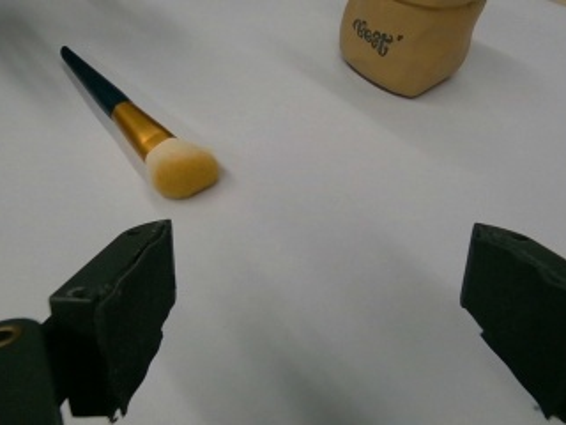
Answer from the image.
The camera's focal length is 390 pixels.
<question>Depth to the cup at (405, 41), please. I need it in inches.</question>
<answer>8.7 inches.</answer>
<question>Guess how far the surface at (416, 395) is from the lens. I need it in inches.</question>
<answer>5.7 inches.</answer>
<question>What depth does the camera see the brush at (140, 128) at in inches?</question>
<answer>8.3 inches.</answer>
